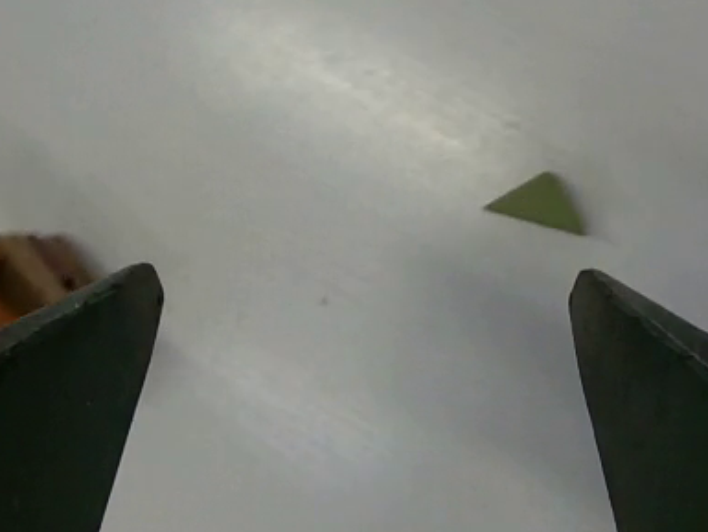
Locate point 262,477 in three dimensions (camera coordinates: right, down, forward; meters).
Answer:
(-0.041, 0.095, 0.339)

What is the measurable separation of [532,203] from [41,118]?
23.5 cm

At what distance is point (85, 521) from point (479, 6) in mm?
240

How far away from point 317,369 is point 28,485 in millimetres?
224

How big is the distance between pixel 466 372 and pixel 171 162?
16.2cm

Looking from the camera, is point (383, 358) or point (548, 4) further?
point (383, 358)

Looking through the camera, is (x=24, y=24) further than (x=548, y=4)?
Yes

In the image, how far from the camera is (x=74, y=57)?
1.117 ft

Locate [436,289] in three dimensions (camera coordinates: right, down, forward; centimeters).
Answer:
(3.5, 1.0, 30.6)

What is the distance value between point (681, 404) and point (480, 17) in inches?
8.97

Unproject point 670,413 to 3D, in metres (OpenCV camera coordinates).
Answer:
(0.043, 0.020, 0.097)

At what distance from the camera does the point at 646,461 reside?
0.351ft

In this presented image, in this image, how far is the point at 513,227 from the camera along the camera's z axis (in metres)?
0.294

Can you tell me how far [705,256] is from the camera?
0.901ft

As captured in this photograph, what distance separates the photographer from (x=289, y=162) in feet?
1.041

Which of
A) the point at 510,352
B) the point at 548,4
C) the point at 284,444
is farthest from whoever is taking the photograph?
the point at 284,444

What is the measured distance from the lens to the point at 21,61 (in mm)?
348

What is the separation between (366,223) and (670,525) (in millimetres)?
222

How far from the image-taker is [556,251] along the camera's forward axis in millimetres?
290

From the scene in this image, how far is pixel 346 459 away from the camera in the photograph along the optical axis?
32.6 cm

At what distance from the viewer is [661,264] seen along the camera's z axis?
280 millimetres

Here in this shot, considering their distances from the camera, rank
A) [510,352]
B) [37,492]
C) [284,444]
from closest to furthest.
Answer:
[37,492], [510,352], [284,444]

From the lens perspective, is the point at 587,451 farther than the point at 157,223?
No
